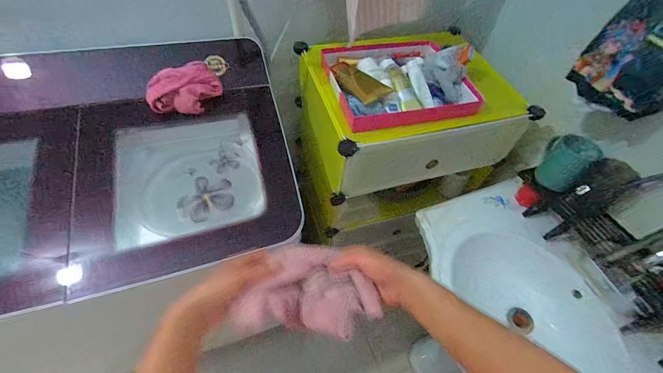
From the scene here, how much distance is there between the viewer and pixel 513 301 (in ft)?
2.581

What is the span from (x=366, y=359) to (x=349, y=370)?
74mm

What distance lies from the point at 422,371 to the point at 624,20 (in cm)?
96.3

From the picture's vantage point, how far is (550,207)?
0.749 metres

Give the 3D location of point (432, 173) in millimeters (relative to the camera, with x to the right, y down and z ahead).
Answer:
(298, -39, 928)

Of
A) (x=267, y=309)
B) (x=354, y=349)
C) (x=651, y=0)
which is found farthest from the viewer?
(x=354, y=349)

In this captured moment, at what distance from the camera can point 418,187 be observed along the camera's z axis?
3.128 ft

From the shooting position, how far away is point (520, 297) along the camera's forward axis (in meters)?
0.777

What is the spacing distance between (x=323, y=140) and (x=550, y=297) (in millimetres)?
648

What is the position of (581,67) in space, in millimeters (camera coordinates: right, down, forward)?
(486, -230, 609)

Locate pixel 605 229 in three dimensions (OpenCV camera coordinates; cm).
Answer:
(60.4, 9.4, 69.2)

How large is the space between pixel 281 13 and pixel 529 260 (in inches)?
33.00

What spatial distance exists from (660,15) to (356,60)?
0.528m

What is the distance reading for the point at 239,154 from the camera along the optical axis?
24.69 inches

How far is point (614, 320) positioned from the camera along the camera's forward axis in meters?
0.635

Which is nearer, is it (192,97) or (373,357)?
(192,97)

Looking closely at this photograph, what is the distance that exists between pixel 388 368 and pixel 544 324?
0.494 meters

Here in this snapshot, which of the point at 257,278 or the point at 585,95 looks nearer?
the point at 257,278

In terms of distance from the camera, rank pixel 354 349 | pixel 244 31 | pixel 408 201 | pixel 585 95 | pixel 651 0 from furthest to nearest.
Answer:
pixel 354 349, pixel 408 201, pixel 244 31, pixel 585 95, pixel 651 0

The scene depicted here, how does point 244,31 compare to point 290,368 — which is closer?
point 244,31

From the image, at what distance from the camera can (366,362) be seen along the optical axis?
3.420ft

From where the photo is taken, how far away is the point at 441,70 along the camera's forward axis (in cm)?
74.6

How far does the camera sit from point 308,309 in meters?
0.411
